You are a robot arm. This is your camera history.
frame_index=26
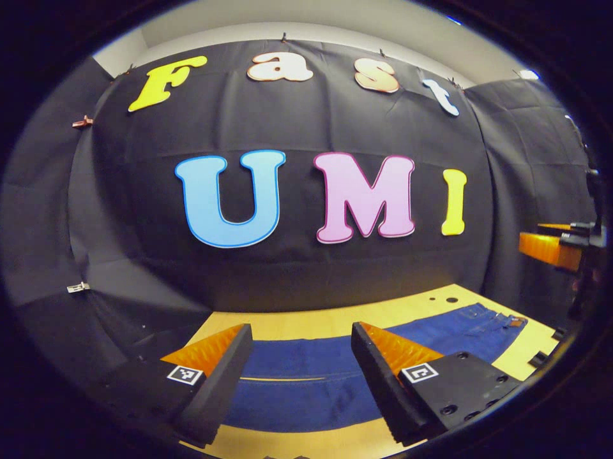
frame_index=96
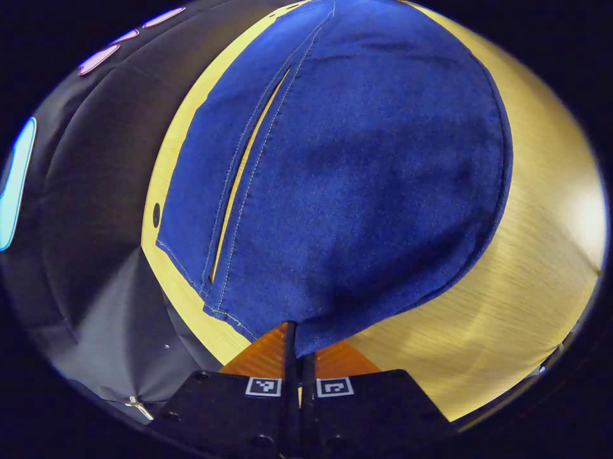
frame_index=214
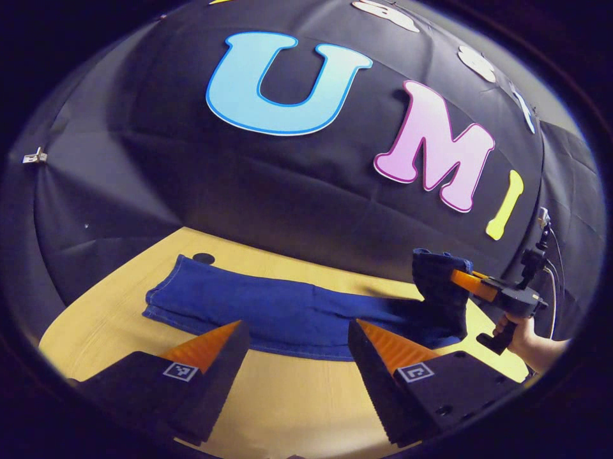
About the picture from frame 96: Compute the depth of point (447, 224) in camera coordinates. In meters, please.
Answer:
0.098
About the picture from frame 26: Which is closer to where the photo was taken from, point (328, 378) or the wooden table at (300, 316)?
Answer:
point (328, 378)
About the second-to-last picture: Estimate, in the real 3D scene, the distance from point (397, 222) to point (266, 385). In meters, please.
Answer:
0.119
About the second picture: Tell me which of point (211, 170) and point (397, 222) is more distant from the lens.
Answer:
point (211, 170)
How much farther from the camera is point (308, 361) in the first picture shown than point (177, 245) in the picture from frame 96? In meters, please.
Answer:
0.183
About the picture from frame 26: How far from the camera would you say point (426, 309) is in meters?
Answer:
0.667
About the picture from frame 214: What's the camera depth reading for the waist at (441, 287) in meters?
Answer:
0.338
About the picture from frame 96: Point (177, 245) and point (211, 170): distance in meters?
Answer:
0.150
